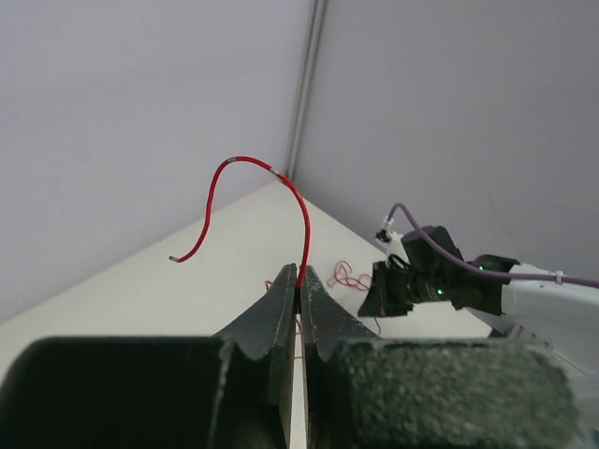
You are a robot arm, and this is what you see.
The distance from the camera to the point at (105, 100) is 0.591 m.
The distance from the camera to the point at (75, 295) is 0.733 m.
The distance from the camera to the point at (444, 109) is 0.768 m.
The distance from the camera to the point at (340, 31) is 0.842 m.
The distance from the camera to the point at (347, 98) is 0.907 m.
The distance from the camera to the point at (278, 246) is 0.925 m.
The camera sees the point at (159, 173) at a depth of 0.763 m.
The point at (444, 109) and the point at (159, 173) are 0.611 m apart.
